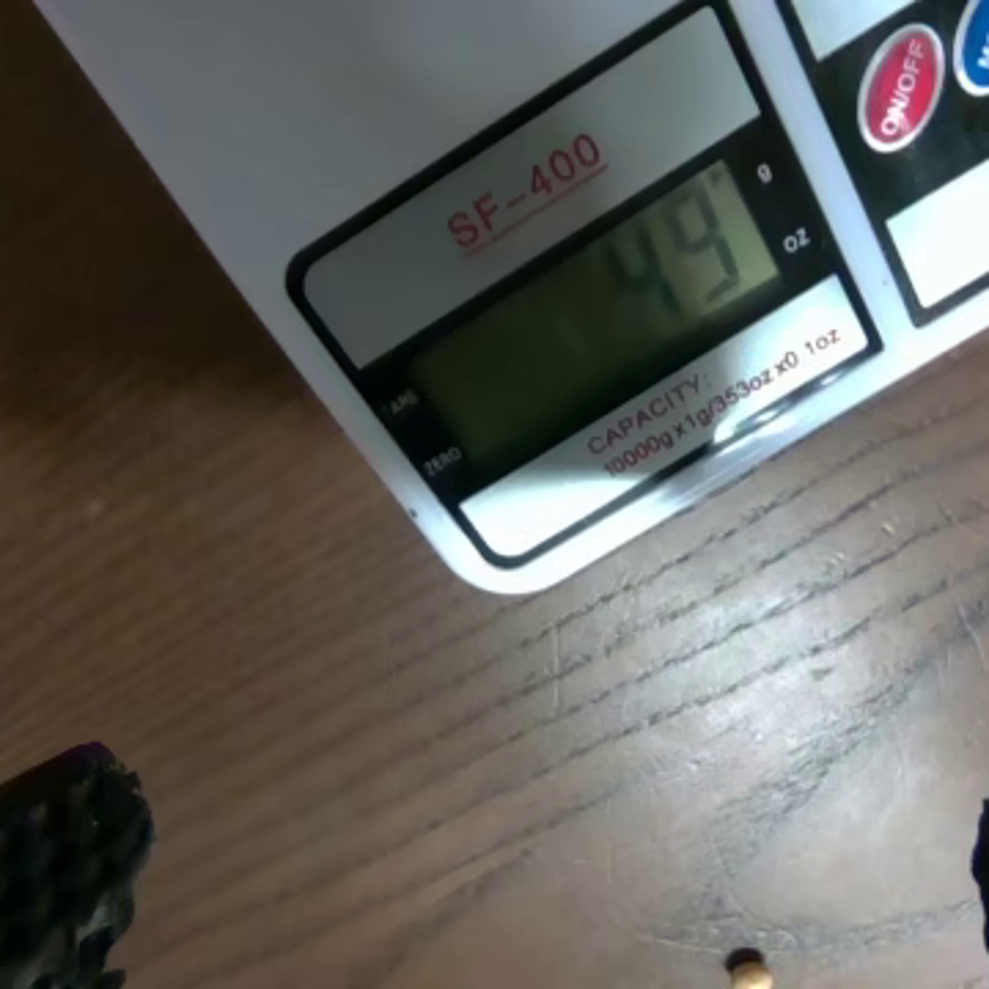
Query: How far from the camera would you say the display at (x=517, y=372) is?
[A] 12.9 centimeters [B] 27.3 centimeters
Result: A
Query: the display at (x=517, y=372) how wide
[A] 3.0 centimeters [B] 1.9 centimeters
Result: B
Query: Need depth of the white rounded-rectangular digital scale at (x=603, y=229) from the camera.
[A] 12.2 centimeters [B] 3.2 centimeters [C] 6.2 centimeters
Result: A
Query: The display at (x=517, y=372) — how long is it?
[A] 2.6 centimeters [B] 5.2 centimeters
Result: B
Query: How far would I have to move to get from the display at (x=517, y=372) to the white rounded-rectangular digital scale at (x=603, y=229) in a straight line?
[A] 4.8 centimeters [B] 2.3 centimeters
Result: B
